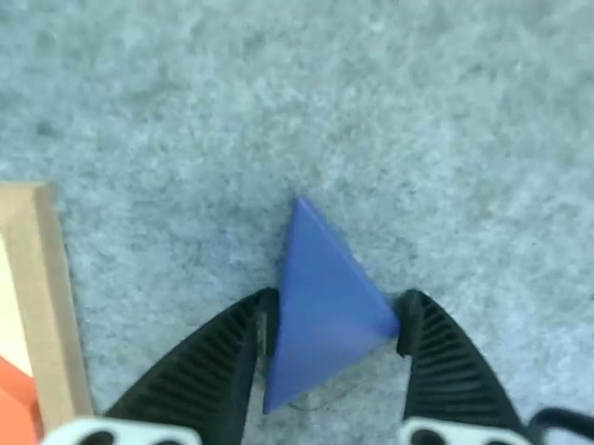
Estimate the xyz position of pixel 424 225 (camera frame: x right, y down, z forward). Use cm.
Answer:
(3.1, 0.1, 11.1)

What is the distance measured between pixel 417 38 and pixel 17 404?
14.6cm

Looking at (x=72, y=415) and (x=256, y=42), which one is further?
(x=72, y=415)

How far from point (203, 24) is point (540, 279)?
10.9 cm

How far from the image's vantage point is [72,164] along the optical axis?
10.7 centimetres

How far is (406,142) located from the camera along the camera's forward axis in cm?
10.5

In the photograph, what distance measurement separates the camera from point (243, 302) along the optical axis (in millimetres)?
108

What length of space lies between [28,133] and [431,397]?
0.368 ft

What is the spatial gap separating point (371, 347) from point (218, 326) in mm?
40

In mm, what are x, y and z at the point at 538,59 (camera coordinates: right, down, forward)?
(54, -38, 98)

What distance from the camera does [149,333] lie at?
4.85 inches

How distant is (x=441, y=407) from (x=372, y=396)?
0.051m

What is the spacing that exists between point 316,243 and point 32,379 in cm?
9.3

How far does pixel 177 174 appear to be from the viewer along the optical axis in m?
0.108

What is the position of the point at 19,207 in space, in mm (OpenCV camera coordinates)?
(-70, -4, 101)

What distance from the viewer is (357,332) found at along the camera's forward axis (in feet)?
0.351

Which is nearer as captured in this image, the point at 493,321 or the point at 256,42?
the point at 256,42

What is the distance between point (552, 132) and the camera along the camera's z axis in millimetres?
103

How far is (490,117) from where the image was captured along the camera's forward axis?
0.102 m

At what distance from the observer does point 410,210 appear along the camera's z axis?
110 mm

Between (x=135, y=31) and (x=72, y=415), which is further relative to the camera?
(x=72, y=415)
